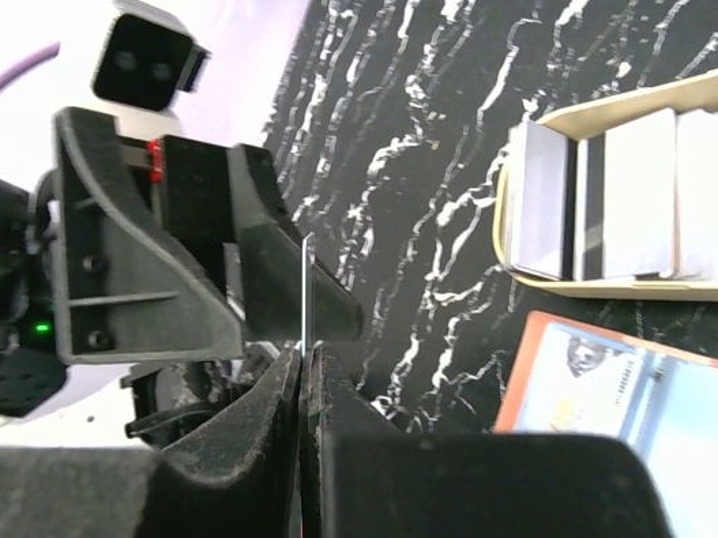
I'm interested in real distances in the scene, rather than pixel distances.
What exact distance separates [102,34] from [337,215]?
1.031 feet

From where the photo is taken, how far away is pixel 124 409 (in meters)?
0.414

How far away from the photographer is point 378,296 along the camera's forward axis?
0.456 m

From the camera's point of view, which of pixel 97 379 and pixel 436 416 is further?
pixel 97 379

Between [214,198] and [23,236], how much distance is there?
99mm

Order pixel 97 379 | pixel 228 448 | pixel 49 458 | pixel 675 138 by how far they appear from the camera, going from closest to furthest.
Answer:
1. pixel 49 458
2. pixel 228 448
3. pixel 675 138
4. pixel 97 379

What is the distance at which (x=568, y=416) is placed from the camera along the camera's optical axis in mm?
299

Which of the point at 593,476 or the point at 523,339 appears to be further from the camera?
the point at 523,339

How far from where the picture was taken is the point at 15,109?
1.841ft

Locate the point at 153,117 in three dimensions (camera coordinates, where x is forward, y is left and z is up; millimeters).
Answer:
(260, 100, 74)

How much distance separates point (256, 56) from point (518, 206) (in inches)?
19.09

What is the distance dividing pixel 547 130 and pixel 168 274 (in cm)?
23.1

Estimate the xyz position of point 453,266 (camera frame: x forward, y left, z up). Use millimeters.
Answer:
(402, -69, 2)

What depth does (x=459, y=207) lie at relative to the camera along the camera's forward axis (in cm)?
40.8

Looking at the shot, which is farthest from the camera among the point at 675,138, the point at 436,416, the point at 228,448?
the point at 436,416

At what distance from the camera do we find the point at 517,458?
0.034 metres

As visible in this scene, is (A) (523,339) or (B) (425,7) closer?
(A) (523,339)

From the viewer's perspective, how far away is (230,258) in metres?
0.281

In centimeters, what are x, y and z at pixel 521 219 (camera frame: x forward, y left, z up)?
(29.8, -8.8, 2.6)

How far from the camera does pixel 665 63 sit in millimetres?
316

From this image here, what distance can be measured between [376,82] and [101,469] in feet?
1.731

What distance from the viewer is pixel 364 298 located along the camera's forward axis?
0.469 meters

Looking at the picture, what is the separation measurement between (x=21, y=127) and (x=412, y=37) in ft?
1.392
